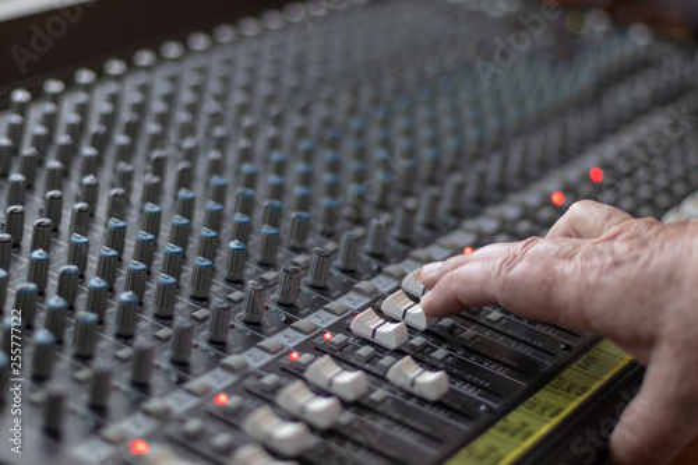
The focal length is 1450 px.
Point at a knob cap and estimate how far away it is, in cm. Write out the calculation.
Pixel: (43, 353)
Endpoints: (41, 379), (45, 330)
Span in the image = √((45 − 41)² + (379 − 330)²) = 49 px
True span ≈ 1.6 cm
Distance from the camera = focal length × true span / span in the image = 1450 × 1.6 / 49 = 47.3 cm
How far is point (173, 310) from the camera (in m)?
0.525
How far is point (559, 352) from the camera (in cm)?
55.2
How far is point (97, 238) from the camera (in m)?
0.565
